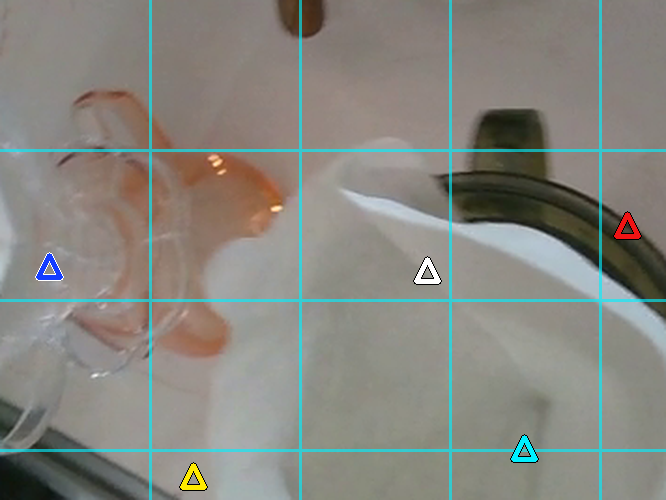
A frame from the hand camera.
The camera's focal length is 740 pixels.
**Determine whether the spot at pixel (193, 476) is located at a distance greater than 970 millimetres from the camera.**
No.

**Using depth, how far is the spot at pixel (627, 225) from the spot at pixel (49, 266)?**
171 millimetres.

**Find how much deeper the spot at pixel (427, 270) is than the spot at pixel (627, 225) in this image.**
24 millimetres.

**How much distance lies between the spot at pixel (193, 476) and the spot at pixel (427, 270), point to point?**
262 millimetres.

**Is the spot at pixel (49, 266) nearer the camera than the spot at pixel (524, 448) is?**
No.

